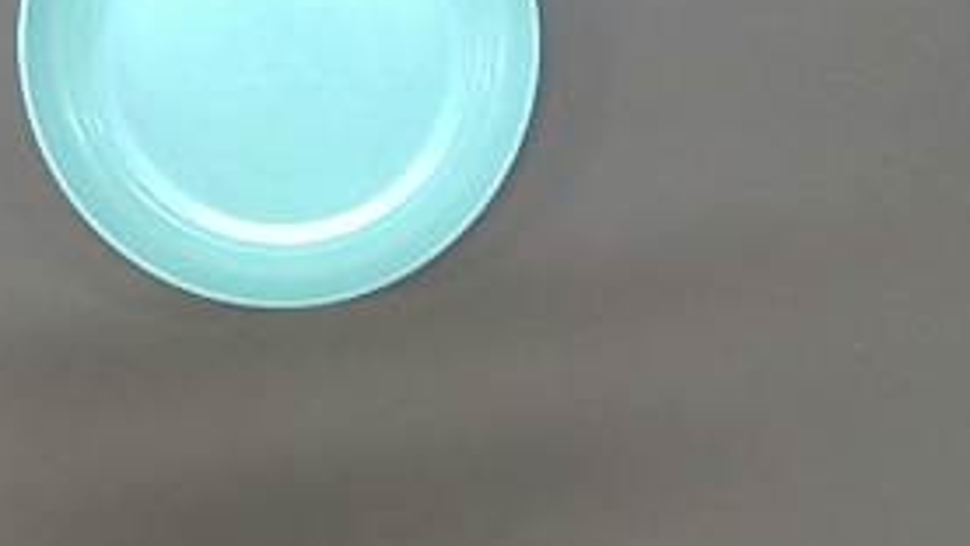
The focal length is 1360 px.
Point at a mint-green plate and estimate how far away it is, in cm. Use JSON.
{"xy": [281, 43], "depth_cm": 53.2}
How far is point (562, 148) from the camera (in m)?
0.546
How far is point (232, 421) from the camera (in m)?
0.575
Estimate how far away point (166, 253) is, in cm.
53.8
